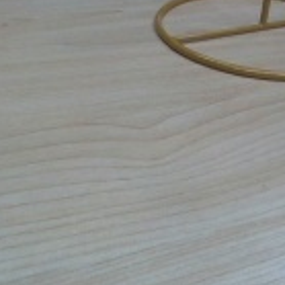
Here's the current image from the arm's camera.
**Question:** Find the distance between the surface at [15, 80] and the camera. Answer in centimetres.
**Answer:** approx. 26.6 centimetres

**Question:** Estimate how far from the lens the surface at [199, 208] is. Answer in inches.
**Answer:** approx. 7.3 inches

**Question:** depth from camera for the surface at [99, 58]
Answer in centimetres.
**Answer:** approx. 29.2 centimetres

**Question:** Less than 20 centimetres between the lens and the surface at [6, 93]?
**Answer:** no

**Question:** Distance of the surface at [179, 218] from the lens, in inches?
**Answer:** approx. 7.2 inches

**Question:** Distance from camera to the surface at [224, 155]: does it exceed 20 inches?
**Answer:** no

